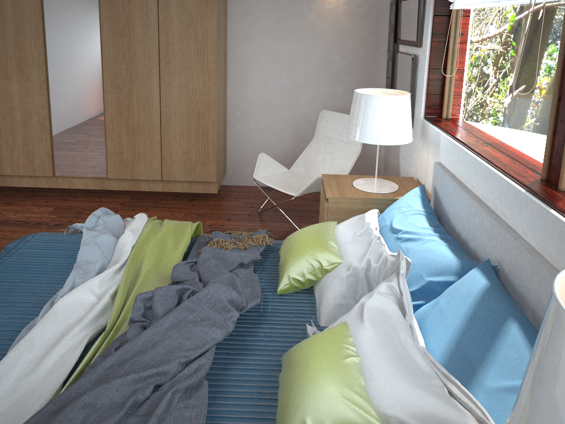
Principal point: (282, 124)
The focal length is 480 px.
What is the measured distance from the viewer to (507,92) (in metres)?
2.22

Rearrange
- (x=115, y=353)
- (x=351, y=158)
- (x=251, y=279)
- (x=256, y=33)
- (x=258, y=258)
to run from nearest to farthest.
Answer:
(x=115, y=353) → (x=251, y=279) → (x=258, y=258) → (x=351, y=158) → (x=256, y=33)

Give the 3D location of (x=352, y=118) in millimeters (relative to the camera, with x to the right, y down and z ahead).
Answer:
(414, -36, 2837)

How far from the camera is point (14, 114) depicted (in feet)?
12.4

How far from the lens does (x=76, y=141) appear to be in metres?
3.83

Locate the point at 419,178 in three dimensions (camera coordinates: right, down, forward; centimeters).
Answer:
(89, 35, 313)

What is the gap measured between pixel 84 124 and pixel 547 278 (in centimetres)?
335

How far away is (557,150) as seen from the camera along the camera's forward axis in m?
1.78

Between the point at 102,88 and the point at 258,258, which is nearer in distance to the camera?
the point at 258,258

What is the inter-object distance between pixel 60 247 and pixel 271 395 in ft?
4.91

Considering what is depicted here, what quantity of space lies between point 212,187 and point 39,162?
1.39 metres

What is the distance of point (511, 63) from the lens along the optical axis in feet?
7.16

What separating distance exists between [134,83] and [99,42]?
0.40 metres

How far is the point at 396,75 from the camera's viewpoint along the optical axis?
147 inches

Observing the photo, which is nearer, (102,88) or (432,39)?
(432,39)

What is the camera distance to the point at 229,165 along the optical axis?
4453 mm

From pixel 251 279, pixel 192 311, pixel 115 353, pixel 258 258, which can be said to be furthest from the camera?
pixel 258 258

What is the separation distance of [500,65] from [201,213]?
246cm

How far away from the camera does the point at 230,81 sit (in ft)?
14.1

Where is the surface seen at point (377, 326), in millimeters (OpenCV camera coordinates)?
(303, 641, 1532)

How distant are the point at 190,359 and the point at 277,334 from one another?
454 mm

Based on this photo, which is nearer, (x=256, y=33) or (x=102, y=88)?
(x=102, y=88)

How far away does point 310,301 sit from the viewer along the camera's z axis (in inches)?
82.3
